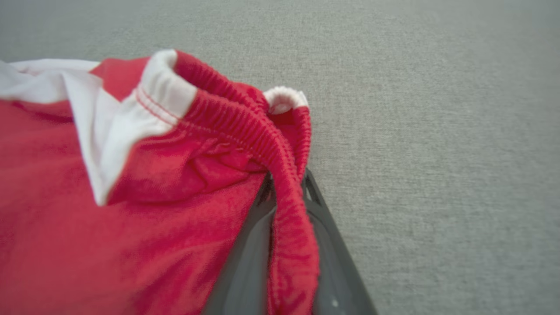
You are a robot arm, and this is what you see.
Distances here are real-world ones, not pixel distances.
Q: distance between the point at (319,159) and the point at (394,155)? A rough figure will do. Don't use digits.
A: four centimetres
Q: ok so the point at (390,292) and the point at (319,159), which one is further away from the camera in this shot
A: the point at (319,159)
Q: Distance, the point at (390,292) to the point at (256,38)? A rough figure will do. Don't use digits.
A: nineteen centimetres
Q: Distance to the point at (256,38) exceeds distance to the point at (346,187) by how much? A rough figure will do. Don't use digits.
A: seven centimetres
